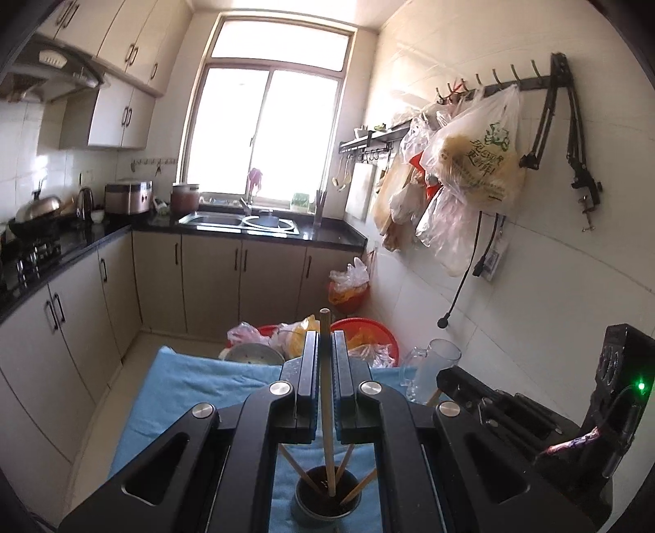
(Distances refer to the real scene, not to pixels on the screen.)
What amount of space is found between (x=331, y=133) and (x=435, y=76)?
1.064 metres

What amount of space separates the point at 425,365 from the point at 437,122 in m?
0.715

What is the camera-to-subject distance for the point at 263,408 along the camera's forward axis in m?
0.067

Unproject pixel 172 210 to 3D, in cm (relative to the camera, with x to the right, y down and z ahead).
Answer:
(-107.1, -44.0, 149.3)

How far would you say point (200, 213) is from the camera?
1606mm

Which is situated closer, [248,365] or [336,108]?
[248,365]

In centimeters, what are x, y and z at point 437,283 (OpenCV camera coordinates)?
(38.6, 3.4, 81.6)

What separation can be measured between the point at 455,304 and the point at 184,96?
7.096ft

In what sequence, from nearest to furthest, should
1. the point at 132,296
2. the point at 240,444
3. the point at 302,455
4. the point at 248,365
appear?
the point at 240,444
the point at 302,455
the point at 248,365
the point at 132,296

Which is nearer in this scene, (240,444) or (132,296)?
(240,444)

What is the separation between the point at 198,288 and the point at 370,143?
1.308m

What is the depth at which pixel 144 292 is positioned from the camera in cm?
132.8

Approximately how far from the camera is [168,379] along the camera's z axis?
42.3 centimetres

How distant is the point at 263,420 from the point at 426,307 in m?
0.888

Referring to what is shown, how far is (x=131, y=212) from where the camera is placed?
1116 millimetres

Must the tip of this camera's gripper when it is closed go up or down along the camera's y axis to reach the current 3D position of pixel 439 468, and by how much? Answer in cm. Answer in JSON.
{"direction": "down", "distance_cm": 2.0}

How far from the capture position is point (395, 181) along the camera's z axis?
3.380ft

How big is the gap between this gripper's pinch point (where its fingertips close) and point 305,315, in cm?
149.0

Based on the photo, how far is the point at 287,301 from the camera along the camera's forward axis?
1536 millimetres

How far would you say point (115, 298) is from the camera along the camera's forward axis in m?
1.037

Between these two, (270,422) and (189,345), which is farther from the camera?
(189,345)

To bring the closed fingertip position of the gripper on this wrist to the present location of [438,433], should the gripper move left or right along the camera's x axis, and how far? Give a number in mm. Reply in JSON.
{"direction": "right", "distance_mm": 33}

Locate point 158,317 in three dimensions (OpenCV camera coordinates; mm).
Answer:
(-1137, 296, 1418)

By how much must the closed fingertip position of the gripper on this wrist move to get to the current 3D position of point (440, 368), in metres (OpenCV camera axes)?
(0.245, 0.169, 0.342)

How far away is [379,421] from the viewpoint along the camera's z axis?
65 mm

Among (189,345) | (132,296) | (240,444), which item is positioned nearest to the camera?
(240,444)

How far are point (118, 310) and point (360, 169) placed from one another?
1.753 meters
